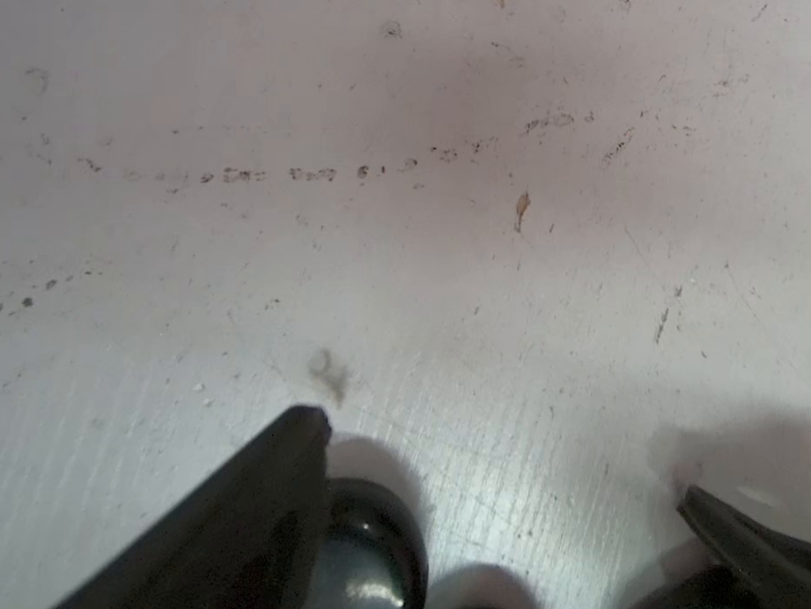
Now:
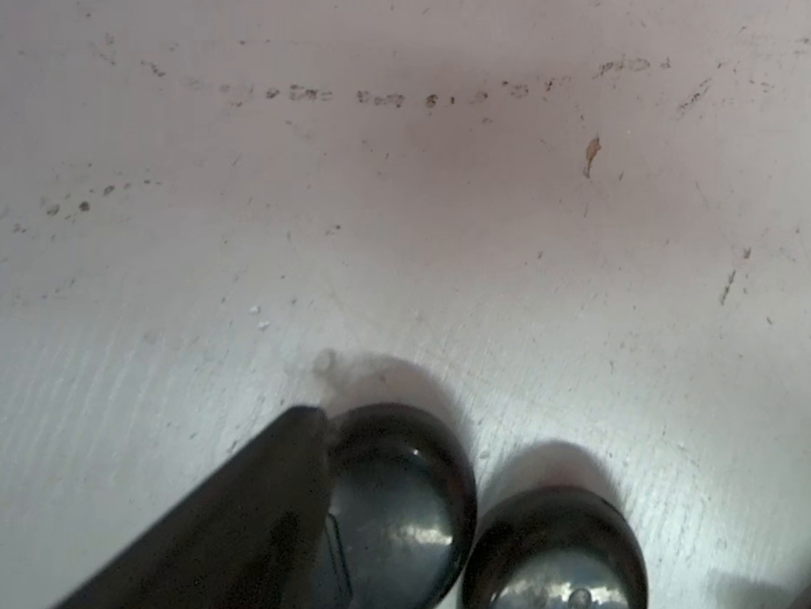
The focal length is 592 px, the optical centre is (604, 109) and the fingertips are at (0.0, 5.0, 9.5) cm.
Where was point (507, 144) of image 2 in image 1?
[438, 206]
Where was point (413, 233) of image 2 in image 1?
[350, 300]
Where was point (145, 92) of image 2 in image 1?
[83, 187]
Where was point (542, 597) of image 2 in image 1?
out of view
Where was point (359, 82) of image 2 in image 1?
[291, 160]
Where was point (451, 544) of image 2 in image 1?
out of view
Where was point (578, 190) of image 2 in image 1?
[510, 245]
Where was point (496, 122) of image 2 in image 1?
[426, 186]
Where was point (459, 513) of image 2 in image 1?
[406, 575]
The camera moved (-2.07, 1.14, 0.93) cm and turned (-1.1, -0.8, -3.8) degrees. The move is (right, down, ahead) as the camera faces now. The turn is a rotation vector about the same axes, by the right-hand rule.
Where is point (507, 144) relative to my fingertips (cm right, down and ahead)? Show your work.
Match in image 1: (438, 206)
Lens distortion: small
With the camera's turn undone = (438, 206) rotated by (1.1, 0.8, 3.8) degrees = (442, 183)
Parallax in x = 442 − 507 = -65 px
Pixels from centre = 442 − 604 = -162 px
Depth = (focal length × move right − pixels from centre × move ahead) ÷ parallax = (592 × (-2.07) − (-162) × 0.93) ÷ (-65) = (-1225.44 − (-150.66)) ÷ (-65) = -1074.78 ÷ (-65) = 16.5 cm
Right of the camera = (x − centre x) × depth ÷ focal length = (507 − 604) × 16.5 ÷ 592 = -2.7 cm
Down from the camera = (y − centre y) × depth ÷ focal length = (144 − 109) × 16.5 ÷ 592 = 1.0 cm
Offset = (right, down, depth) − fingertips = (-2.7, 1.0, 16.5) − (0.0, 5.0, 9.5) = (-2.7, -4.0, 7.0) cm
Between the fingers? no
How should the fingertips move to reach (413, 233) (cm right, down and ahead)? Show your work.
Match in image 1: (350, 300)
Lens distortion: small
With the camera's turn undone = (350, 300) rotated by (1.1, 0.8, 3.8) degrees = (350, 270)
Parallax in x = 350 − 413 = -63 px
Pixels from centre = 350 − 604 = -254 px
Depth = (focal length × move right − pixels from centre × move ahead) ÷ parallax = (592 × (-2.07) − (-254) × 0.93) ÷ (-63) = (-1225.44 − (-236.22)) ÷ (-63) = -989.22 ÷ (-63) = 15.7 cm
Right of the camera ≈ -5.1 cm
Down from the camera ≈ 3.1 cm
Offset = (right, down, depth) − fingertips = (-5.1, 3.1, 15.7) − (0.0, 5.0, 9.5) = (-5.1, -1.9, 6.2) cm
Between the fingers? no
